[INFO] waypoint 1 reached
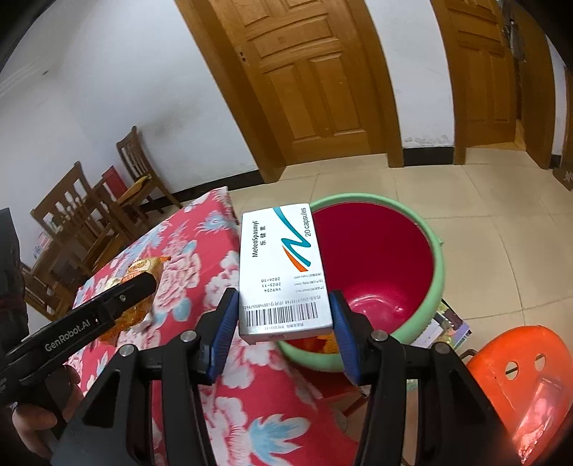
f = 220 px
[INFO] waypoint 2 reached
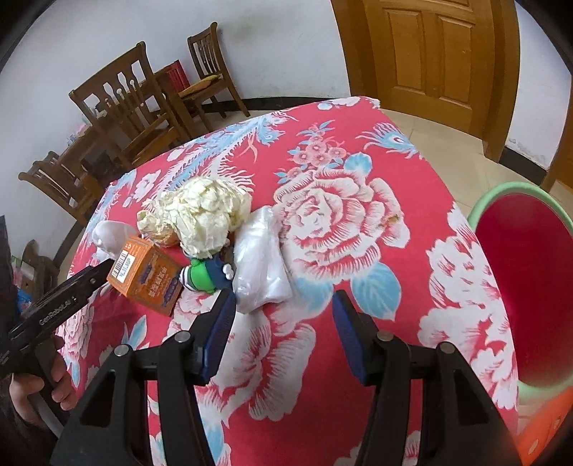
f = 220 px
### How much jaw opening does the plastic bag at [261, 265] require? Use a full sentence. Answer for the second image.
The plastic bag at [261, 265] measures 31 mm across.

